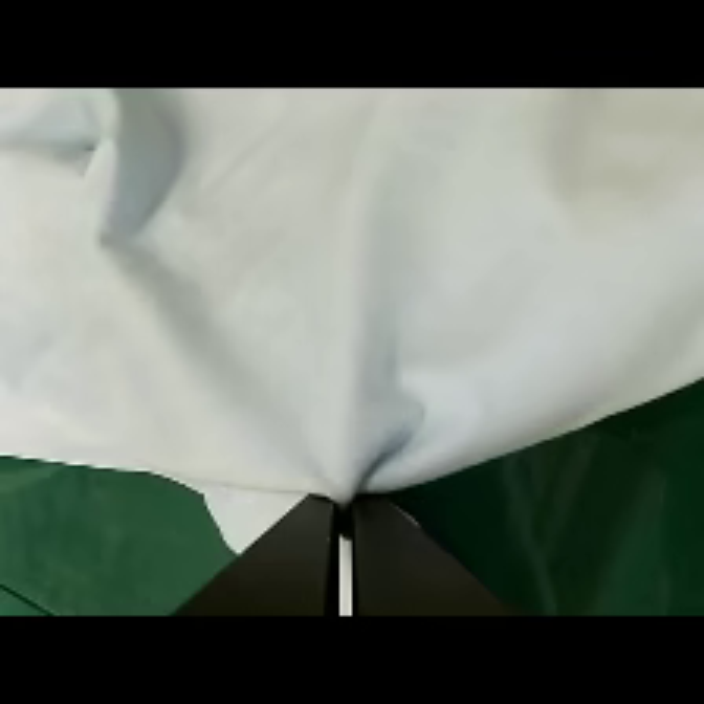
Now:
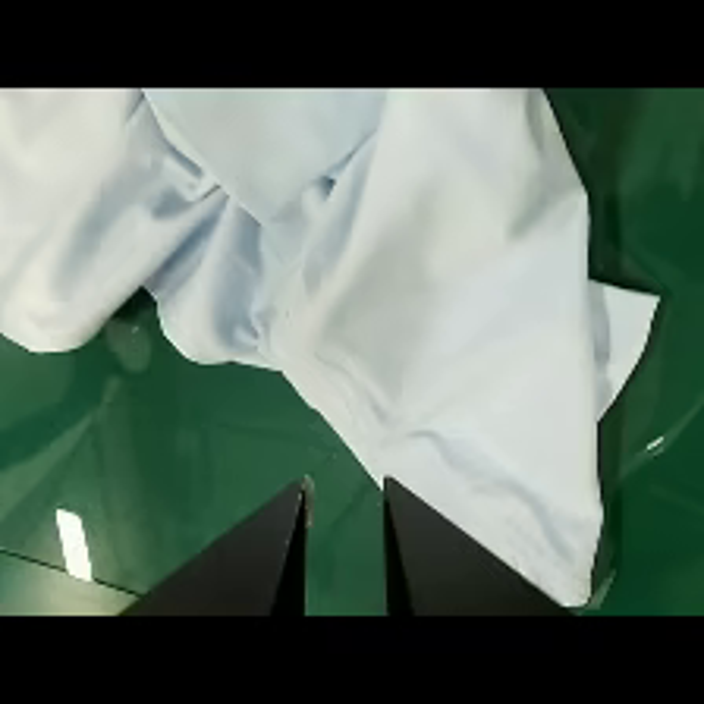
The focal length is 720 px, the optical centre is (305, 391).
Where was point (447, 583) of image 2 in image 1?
on the gripper
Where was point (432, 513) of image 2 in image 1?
on the gripper
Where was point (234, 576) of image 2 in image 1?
on the gripper
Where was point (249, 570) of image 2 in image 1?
on the gripper
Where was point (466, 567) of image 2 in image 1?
on the gripper
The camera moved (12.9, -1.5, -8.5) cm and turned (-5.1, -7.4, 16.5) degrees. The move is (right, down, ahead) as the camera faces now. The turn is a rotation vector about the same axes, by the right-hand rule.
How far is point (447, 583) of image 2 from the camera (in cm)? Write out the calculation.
Same point in image 1: it moves with the camera, so can't triangulate
Depth ≈ 11.2 cm
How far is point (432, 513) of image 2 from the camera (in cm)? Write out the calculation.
Same point in image 1: it moves with the camera, so can't triangulate
Depth ≈ 14.1 cm
